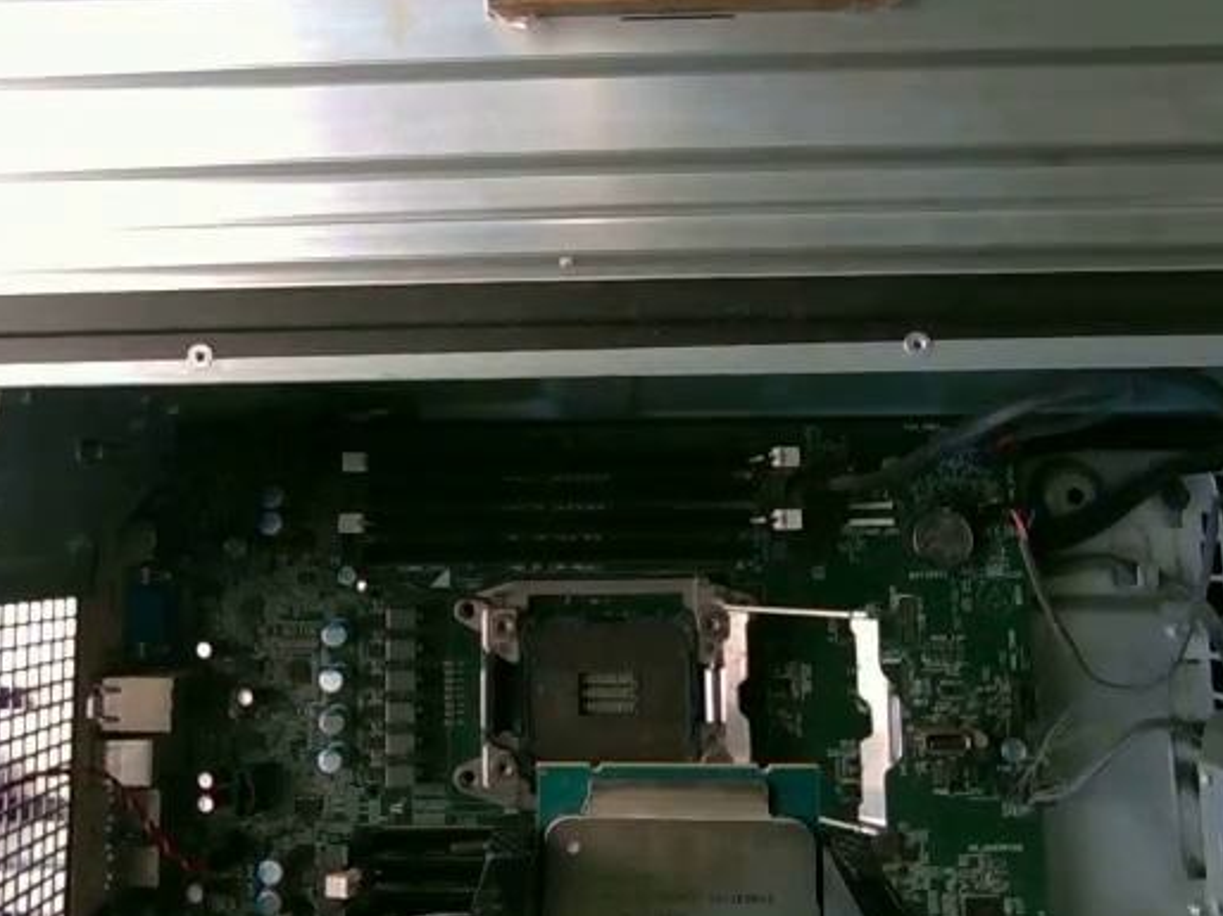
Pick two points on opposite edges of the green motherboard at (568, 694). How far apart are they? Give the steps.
Real size ≈ 28.1 cm
Endpoints: (177, 694), (1031, 694)
Size in pixels = 1031 - 177 = 854 px
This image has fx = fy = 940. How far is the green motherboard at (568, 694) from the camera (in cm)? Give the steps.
Distance from the camera = focal length · real size / size in pixels = 940 · 28.1 / 854 = 30.9 cm
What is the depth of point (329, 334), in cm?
18.1
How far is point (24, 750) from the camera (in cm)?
26.7
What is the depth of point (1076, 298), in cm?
17.7
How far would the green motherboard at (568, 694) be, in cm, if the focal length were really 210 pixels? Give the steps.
Distance from the camera = focal length · real size / size in pixels = 210 · 28.1 / 854 = 6.9 cm
